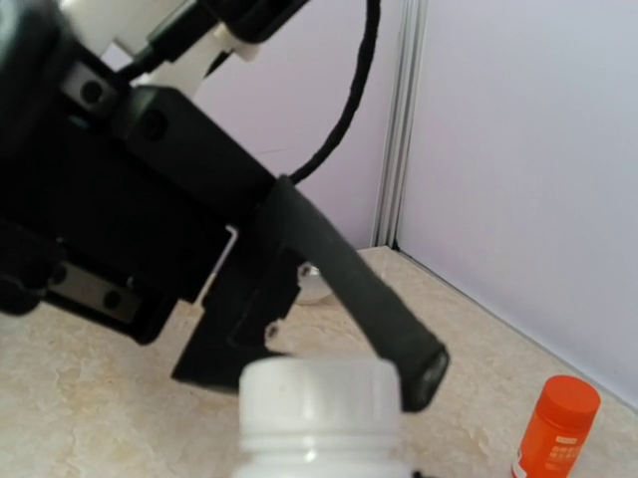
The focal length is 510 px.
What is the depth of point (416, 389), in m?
0.106
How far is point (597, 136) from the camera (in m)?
0.588
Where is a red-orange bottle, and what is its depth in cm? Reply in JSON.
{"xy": [561, 422], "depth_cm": 38.9}
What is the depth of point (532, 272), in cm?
70.6
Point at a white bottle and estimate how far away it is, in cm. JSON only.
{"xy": [320, 417], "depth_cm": 7.6}
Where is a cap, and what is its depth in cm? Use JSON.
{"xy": [568, 402], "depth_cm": 39.0}
